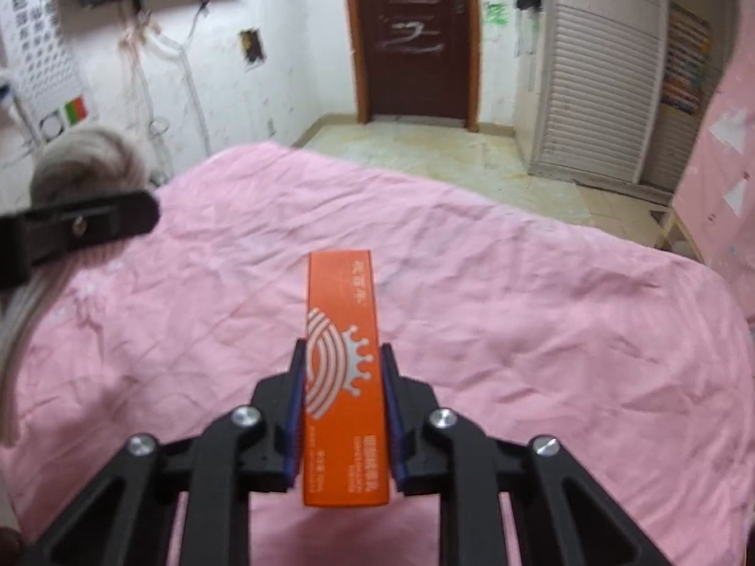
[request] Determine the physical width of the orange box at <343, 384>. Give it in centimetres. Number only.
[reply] 2.3
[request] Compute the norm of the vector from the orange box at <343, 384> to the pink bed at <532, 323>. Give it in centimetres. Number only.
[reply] 12.8
